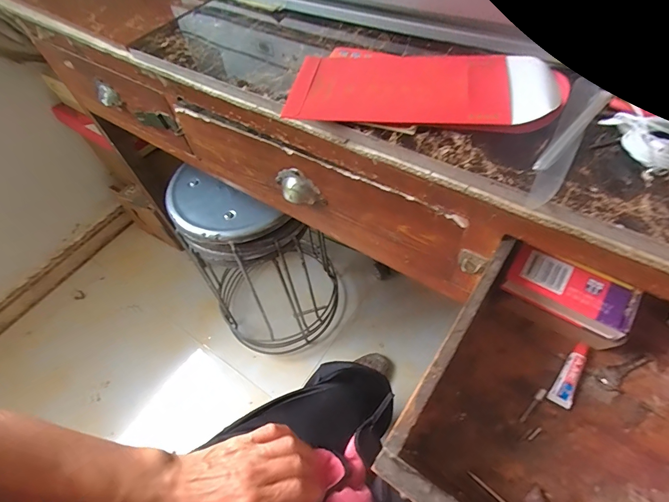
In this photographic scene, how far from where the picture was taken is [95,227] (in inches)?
49.06

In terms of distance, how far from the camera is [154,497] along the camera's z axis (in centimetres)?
31.9

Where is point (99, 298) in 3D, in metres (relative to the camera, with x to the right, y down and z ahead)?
(-0.751, 0.151, 1.188)

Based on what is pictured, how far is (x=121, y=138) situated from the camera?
2.814 feet

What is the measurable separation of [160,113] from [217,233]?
21.2 centimetres

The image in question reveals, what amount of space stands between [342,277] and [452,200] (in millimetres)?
830

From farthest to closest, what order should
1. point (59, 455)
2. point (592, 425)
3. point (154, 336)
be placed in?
point (154, 336)
point (592, 425)
point (59, 455)

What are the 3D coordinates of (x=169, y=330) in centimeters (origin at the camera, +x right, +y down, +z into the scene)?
(-55.3, 26.3, 124.0)

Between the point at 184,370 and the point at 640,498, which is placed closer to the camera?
the point at 640,498

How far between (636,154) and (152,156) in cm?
94.7

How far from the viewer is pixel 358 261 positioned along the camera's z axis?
114.2 centimetres

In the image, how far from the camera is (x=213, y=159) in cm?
53.1

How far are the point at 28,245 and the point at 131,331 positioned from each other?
1.282ft

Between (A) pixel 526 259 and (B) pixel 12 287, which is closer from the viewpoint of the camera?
(A) pixel 526 259

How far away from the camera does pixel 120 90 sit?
1.964 feet

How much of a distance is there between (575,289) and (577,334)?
0.219 ft

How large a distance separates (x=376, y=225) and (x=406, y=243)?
40mm

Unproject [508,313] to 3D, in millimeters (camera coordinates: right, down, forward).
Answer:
(184, 66, 392)

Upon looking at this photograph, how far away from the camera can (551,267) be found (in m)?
0.343

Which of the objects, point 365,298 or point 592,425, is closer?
point 592,425

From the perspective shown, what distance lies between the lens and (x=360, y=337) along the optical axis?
105.0cm

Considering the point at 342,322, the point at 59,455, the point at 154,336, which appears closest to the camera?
the point at 59,455

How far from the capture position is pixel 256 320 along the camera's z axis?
106.6cm
